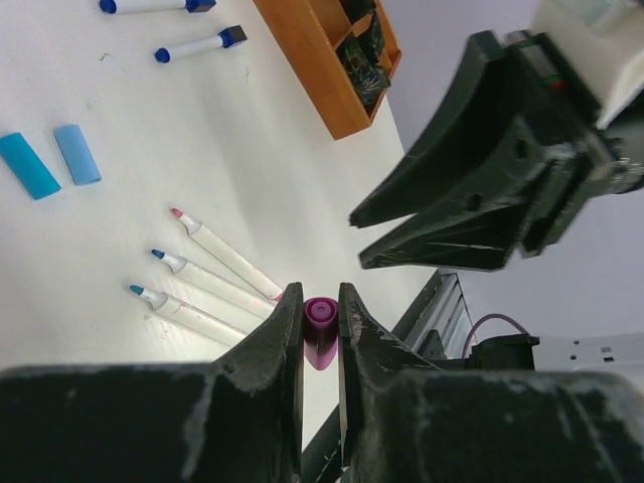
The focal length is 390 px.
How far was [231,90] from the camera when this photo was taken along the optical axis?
0.328 m

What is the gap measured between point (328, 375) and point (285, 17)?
0.348 m

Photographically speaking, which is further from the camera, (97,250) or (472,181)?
(97,250)

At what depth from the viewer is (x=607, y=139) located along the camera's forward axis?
143 millimetres

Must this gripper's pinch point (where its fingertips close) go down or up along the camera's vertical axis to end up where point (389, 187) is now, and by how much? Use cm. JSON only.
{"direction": "up", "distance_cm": 4.9}

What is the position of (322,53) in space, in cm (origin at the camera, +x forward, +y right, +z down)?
(40.1, -0.6, -19.2)

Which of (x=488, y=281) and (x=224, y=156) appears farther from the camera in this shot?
(x=488, y=281)

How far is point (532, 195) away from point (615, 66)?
52mm

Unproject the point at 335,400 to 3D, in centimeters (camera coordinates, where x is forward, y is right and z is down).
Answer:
(35.4, 0.7, 14.5)

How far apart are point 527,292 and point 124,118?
2.315 ft

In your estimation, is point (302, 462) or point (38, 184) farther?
point (302, 462)

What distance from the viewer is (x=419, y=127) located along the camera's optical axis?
0.716 m

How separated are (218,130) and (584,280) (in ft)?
2.155

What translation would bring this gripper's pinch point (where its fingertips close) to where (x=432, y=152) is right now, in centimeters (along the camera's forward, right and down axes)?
(5.3, 5.6, -6.5)

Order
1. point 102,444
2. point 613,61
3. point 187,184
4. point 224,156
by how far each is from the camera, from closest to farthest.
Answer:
point 102,444, point 613,61, point 187,184, point 224,156

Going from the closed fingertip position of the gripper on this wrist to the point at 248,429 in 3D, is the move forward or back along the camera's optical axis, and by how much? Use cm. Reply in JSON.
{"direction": "back", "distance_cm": 9.9}

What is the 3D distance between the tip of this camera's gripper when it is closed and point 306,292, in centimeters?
20.6

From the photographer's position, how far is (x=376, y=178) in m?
0.549

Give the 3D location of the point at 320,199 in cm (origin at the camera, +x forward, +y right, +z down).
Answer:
(40.9, -0.8, -4.3)

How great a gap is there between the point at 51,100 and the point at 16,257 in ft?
0.282

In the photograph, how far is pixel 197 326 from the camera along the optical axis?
0.242 m

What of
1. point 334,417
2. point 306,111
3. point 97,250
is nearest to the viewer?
point 97,250

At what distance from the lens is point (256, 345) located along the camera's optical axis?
8.9 cm

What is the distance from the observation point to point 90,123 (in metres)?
0.218

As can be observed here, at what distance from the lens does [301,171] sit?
0.390 m

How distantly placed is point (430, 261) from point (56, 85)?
224 mm

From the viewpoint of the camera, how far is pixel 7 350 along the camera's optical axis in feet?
0.545
